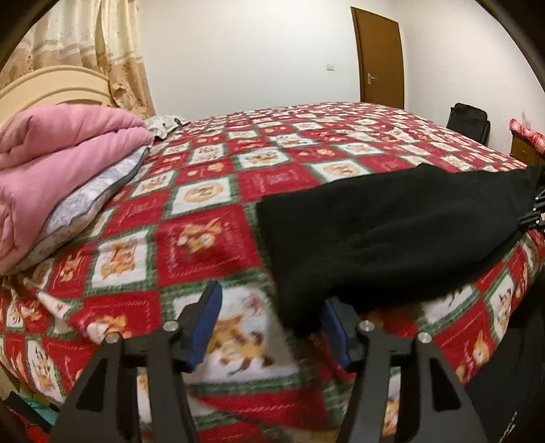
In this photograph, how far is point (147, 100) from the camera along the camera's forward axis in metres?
1.229

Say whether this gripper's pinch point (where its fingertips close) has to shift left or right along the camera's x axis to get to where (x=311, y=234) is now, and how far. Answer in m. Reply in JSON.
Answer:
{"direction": "right", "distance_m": 0.034}

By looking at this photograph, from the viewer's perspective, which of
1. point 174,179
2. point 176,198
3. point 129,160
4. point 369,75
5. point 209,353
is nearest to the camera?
point 209,353

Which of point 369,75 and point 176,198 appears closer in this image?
point 176,198

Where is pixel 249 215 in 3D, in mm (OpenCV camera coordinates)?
(-16, -17, 204)

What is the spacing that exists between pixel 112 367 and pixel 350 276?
0.384 ft

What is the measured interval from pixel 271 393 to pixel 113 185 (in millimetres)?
388

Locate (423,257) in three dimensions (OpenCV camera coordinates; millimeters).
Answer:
(108, 17, 112)

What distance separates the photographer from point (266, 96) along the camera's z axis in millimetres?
1968

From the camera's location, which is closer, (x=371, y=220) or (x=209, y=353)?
(x=209, y=353)

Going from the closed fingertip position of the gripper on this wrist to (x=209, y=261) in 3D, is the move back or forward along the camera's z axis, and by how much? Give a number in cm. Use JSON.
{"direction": "forward", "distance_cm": 3.3}

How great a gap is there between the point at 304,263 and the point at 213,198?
150 mm

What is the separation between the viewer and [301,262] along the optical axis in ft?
0.448

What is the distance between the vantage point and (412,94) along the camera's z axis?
2017 millimetres

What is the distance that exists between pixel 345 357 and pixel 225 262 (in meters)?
0.118

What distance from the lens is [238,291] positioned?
0.145 m

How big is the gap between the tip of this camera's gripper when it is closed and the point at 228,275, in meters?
0.037

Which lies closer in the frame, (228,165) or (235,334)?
(235,334)

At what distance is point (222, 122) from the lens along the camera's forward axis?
0.855m

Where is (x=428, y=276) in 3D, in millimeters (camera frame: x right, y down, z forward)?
(110, 29, 107)

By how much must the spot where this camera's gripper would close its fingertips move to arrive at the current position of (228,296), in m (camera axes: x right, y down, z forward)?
(-0.027, 0.011, 0.013)

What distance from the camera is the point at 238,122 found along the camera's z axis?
0.770m

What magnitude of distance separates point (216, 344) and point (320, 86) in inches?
106.63

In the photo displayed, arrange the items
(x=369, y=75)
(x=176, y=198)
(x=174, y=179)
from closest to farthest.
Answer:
(x=176, y=198), (x=174, y=179), (x=369, y=75)

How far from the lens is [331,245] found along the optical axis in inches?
5.53

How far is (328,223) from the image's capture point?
0.523 feet

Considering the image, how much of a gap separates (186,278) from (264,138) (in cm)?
41.1
